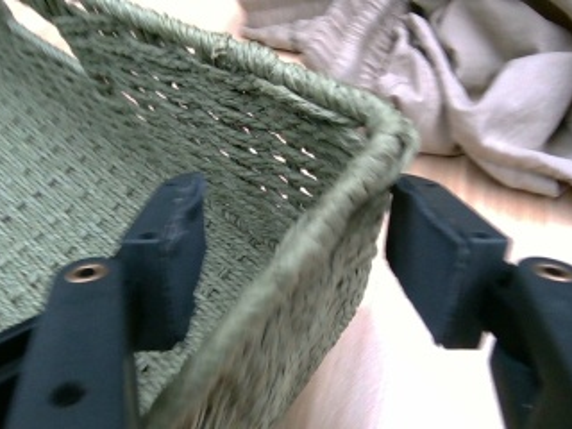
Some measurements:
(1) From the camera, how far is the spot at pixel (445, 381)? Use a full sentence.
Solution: From where the picture was taken, the spot at pixel (445, 381) is about 165mm away.
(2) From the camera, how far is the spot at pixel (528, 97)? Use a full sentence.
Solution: From where the picture was taken, the spot at pixel (528, 97) is about 196mm away.
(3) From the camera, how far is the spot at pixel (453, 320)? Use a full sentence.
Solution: From where the picture was taken, the spot at pixel (453, 320) is about 82mm away.
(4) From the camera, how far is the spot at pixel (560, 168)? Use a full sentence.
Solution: From where the picture was taken, the spot at pixel (560, 168) is about 199mm away.
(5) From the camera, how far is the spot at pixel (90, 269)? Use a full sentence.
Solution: From where the picture was taken, the spot at pixel (90, 269) is about 74mm away.
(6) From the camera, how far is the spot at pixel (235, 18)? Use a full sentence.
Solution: From where the picture was taken, the spot at pixel (235, 18) is about 335mm away.
